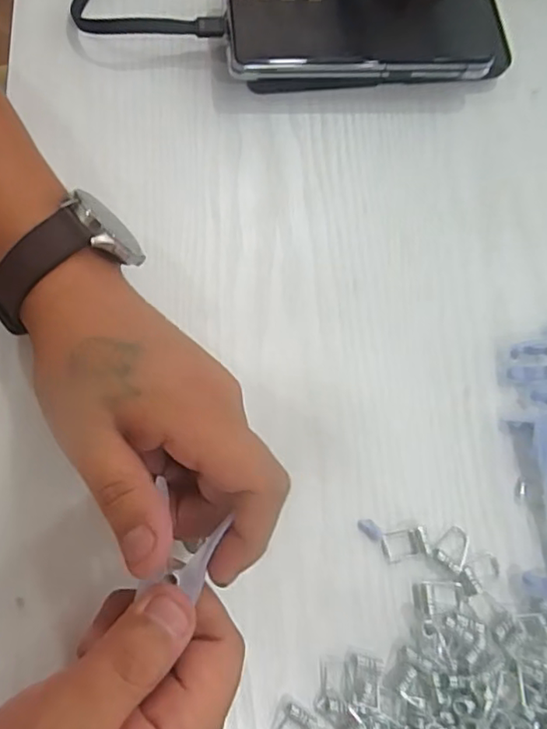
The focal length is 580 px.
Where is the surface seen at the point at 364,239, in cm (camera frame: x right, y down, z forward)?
(4.7, -7.8, 38.1)

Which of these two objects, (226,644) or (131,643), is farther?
(226,644)

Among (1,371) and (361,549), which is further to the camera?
(361,549)

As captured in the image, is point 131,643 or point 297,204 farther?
point 297,204

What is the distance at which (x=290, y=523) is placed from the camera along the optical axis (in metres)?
0.316

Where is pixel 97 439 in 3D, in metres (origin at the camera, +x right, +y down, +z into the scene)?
(-0.072, 0.029, 0.220)

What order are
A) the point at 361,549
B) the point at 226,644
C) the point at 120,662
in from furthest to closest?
the point at 361,549 → the point at 226,644 → the point at 120,662

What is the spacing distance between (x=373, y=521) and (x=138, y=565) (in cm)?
15.4

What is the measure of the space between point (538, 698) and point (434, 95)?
0.337m

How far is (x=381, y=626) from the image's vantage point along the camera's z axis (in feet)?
1.032

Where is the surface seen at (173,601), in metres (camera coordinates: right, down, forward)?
(-0.041, 0.088, 0.217)

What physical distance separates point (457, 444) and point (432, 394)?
2.9 centimetres

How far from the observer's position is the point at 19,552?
272mm

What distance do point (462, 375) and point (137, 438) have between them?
0.207m

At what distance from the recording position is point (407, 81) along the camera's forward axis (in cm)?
39.3

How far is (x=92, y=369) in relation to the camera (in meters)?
0.225

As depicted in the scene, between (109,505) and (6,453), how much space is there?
0.339 feet

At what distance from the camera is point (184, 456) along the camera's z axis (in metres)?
0.224

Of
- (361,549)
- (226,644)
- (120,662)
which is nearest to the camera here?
(120,662)

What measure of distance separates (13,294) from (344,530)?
20.6cm

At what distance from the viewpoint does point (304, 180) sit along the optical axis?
1.222 ft

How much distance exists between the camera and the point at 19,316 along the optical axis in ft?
0.855

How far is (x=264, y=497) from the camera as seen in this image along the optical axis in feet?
0.721
